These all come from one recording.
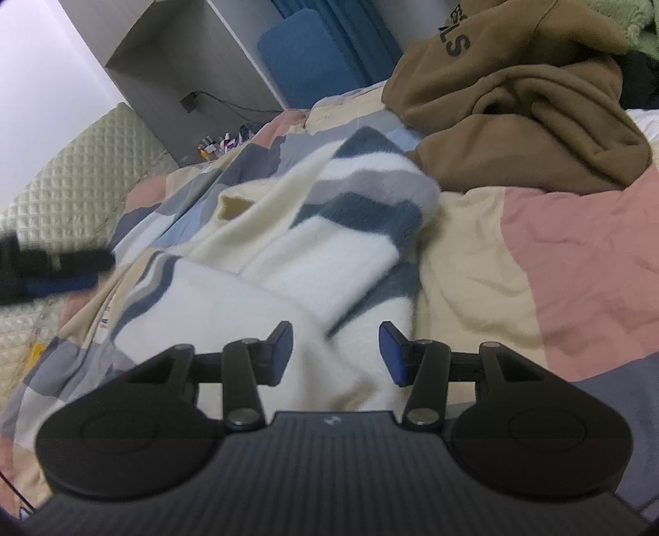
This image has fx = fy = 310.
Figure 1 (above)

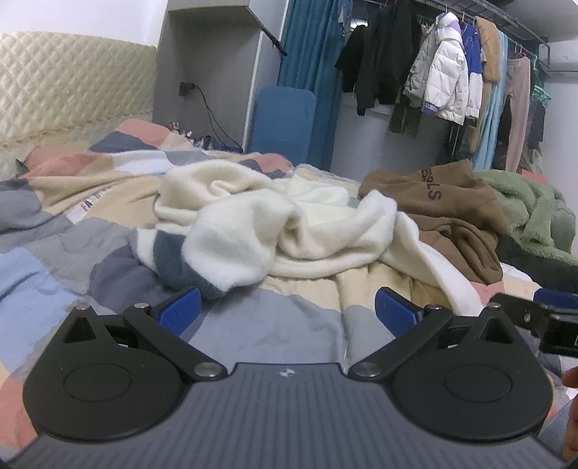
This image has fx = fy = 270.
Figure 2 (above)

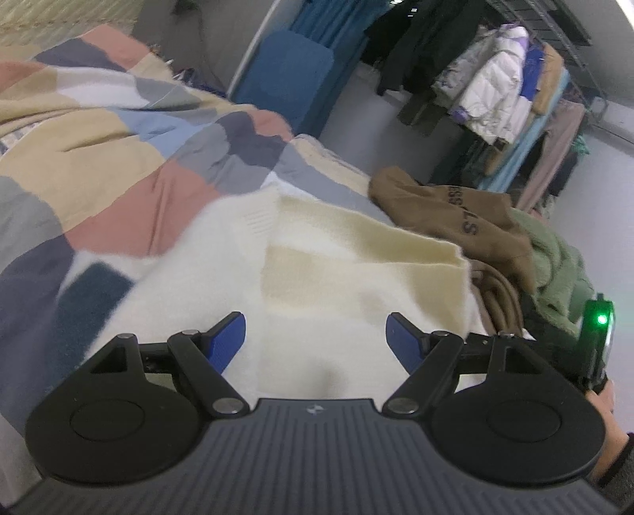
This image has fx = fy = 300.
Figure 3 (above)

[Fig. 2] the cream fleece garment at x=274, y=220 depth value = 373 millimetres
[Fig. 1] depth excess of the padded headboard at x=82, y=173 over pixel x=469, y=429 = 793 millimetres
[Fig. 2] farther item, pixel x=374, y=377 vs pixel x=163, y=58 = pixel x=163, y=58
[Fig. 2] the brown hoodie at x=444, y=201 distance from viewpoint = 620 millimetres
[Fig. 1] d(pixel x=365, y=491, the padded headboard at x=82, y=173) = 1307 millimetres
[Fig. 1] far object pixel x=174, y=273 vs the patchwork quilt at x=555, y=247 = pixel x=174, y=273
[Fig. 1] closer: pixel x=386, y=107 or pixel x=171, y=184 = pixel x=386, y=107
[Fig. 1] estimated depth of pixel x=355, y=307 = 218 millimetres
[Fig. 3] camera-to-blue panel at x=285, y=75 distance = 1248 millimetres
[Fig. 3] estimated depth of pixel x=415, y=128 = 1855 millimetres
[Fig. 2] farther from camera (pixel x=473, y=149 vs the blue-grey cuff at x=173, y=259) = pixel x=473, y=149
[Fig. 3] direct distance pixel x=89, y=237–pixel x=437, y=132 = 2267 millimetres
